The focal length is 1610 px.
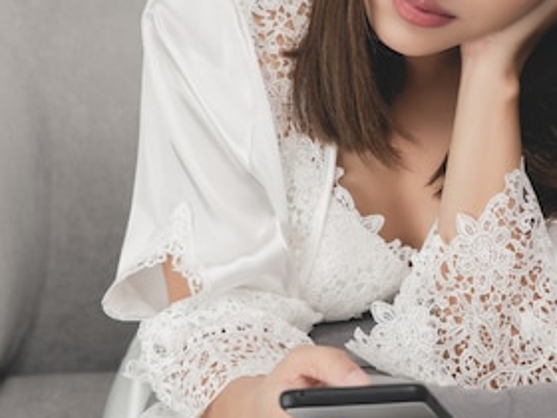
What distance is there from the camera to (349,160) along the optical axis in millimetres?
1763

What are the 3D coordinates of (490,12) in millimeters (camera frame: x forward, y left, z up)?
(1596, -211, 196)

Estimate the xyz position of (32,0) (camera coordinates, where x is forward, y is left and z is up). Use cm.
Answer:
(223, 34, 29)

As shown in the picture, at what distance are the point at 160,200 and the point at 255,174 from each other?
12cm

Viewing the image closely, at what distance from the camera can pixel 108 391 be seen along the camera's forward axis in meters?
2.16

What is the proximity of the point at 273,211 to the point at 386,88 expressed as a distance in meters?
0.20

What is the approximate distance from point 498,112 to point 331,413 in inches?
24.8

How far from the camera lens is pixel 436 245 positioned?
170cm

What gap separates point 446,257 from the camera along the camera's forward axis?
66.5 inches

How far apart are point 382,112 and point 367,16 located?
137 millimetres

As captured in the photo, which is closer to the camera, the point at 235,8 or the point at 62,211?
the point at 235,8

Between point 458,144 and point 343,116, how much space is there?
129mm

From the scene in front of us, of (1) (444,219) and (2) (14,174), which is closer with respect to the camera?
(1) (444,219)

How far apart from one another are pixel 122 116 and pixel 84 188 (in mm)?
110

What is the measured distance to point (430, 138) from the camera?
6.01 feet

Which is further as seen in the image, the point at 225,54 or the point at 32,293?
the point at 32,293

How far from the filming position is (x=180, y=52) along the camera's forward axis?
170 cm

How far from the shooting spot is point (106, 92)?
7.24 feet

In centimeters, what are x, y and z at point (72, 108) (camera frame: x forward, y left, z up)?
(221, 28, 14)

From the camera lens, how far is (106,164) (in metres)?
2.22

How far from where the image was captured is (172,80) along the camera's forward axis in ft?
5.56
